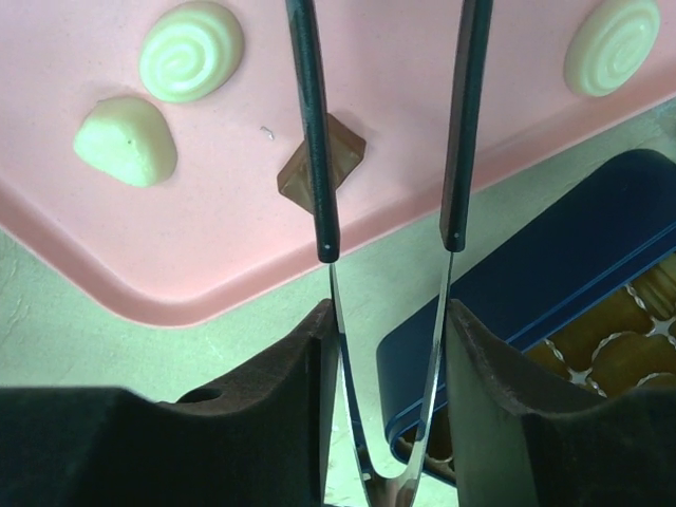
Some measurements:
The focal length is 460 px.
Prompt: If you stood in front of the camera facing into its lens, which hand would be on the side of the cream swirl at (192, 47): left or right?
Response: right

Prompt: To reach the cream swirl from the image centre, should the gripper move away from or towards the image's left edge?
Response: towards

Prompt: Someone directly behind the camera, looking where it looks, wants to face the pink tray at (174, 248). Should they turn right or left?
Response: left

